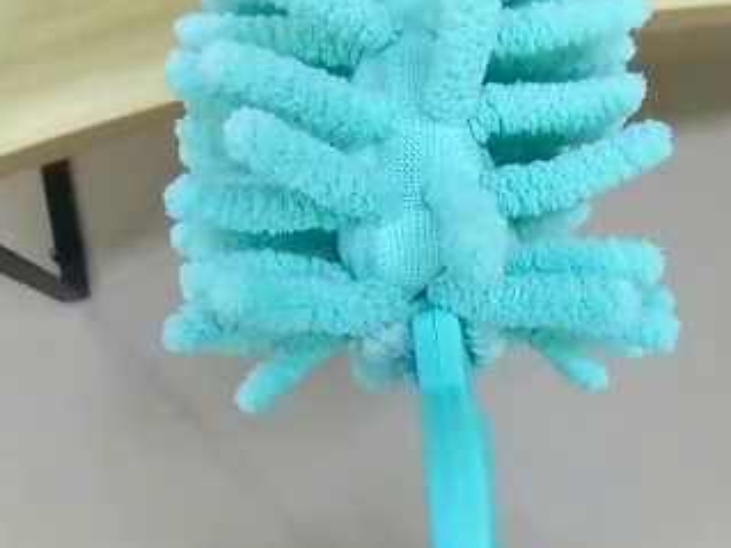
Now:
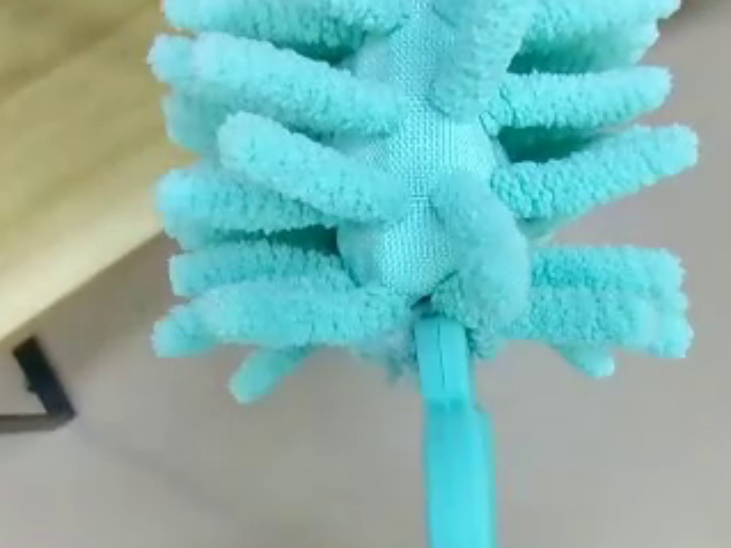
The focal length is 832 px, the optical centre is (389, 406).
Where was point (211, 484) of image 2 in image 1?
[199, 405]
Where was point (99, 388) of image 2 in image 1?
[119, 278]
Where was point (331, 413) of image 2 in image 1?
[338, 373]
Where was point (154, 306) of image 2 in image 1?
hidden
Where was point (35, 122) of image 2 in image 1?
out of view
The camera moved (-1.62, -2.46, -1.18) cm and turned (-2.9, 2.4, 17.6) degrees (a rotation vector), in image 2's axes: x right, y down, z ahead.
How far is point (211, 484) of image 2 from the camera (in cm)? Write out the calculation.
Match in image 1: (199, 405)
Lens distortion: small
Without the rotation = (199, 405) rotated by (2.9, -2.4, -17.6) degrees = (165, 427)
Parallax in y = 427 - 484 = -57 px
Pixels from centre = 427 - 406 = 21 px
Depth = (focal length * move down - pixels from centre * move ahead) / parallax = (832 * (-2.46) - 21 * (-1.18)) / (-57) = (-2046.72 - (-24.78)) / (-57) = -2021.94 / (-57) = 35.5 cm
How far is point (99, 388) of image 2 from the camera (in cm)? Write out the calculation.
Match in image 1: (119, 278)
Lens distortion: too large to triangulate
Depth: about 34.1 cm
